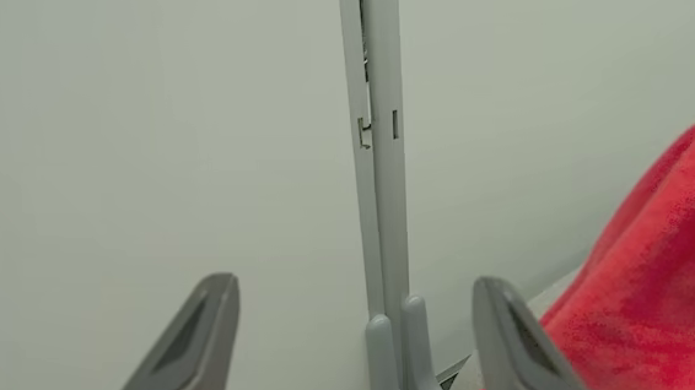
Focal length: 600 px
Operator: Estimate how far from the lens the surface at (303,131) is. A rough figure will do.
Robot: The camera is 67 centimetres from the surface at (303,131).
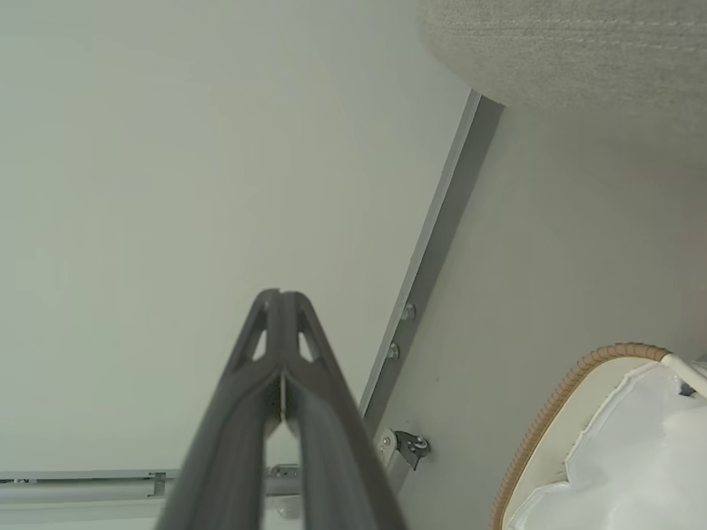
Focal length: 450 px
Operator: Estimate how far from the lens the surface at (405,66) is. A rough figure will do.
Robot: The camera is 65 centimetres from the surface at (405,66).
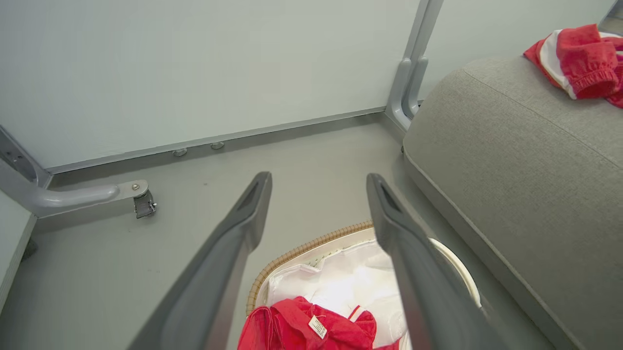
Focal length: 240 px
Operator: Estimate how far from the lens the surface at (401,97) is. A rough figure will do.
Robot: The camera is 78 centimetres from the surface at (401,97).
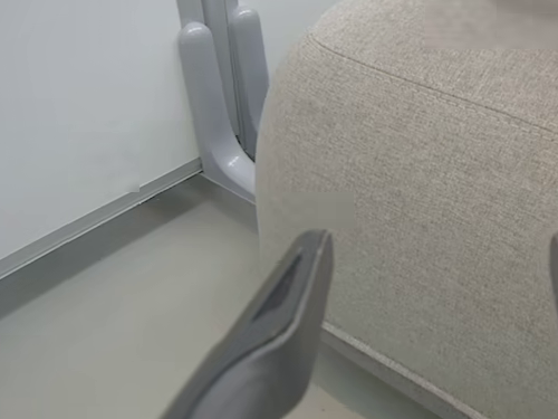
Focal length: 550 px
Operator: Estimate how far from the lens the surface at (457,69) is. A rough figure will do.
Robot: The camera is 31 centimetres from the surface at (457,69).
